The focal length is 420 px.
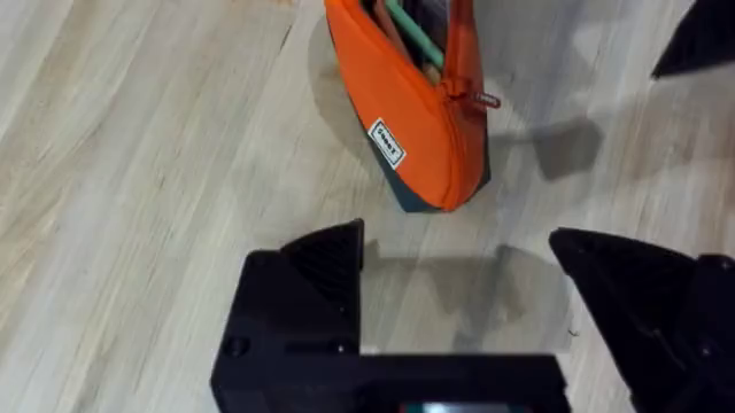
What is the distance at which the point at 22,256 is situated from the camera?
376 mm

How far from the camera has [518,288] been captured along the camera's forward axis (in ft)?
1.09

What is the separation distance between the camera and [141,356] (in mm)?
348

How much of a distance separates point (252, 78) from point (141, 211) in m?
0.16

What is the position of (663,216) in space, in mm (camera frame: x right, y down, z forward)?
(238, 4, 333)

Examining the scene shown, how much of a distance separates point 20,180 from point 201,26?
0.734ft

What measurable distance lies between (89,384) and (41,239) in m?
0.14

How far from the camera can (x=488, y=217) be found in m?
0.34

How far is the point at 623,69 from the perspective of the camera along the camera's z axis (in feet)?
1.19

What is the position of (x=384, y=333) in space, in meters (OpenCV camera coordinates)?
(0.016, 0.098, 0.334)

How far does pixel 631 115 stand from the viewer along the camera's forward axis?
0.35m

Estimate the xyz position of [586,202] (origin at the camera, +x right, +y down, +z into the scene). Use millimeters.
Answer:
(181, -7, 341)

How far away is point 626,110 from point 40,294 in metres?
0.53

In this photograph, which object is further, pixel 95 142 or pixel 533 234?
pixel 95 142

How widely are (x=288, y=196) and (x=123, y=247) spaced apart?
0.15 m

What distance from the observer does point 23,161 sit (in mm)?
396

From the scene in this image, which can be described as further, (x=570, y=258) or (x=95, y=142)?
(x=95, y=142)

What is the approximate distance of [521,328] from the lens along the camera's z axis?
1.066 feet

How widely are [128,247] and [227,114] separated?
0.15 metres

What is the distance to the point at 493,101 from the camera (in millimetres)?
303

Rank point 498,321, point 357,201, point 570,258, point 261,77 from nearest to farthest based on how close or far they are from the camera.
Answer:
point 570,258, point 498,321, point 357,201, point 261,77

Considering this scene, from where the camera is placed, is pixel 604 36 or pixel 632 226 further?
pixel 604 36

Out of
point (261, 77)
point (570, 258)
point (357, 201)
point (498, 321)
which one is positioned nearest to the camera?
point (570, 258)
